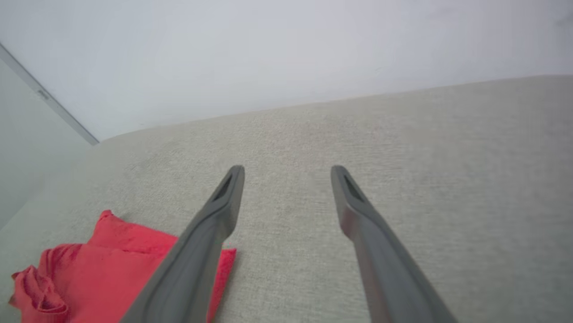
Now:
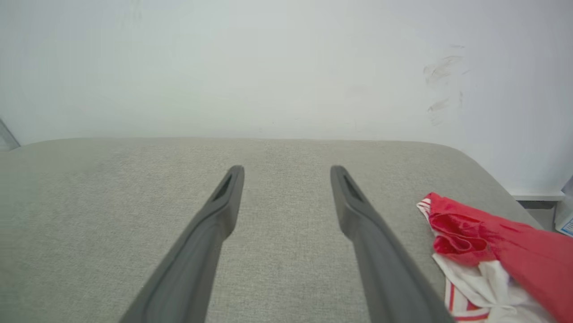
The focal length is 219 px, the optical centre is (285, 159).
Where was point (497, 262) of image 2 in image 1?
out of view
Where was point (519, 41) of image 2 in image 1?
out of view
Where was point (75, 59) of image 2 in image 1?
[119, 52]
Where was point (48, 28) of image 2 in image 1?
[88, 25]
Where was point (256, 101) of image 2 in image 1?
[305, 58]
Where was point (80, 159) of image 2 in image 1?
[138, 152]
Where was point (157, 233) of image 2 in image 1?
hidden
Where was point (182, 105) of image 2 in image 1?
[226, 79]
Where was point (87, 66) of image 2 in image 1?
[131, 57]
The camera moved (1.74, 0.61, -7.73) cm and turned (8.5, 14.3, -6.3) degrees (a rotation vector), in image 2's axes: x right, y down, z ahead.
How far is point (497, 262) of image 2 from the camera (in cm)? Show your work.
In image 1: out of view, so can't triangulate
Depth by eye ≈ 18.7 cm
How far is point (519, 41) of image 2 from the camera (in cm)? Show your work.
In image 1: out of view, so can't triangulate
Depth by eye ≈ 45.1 cm
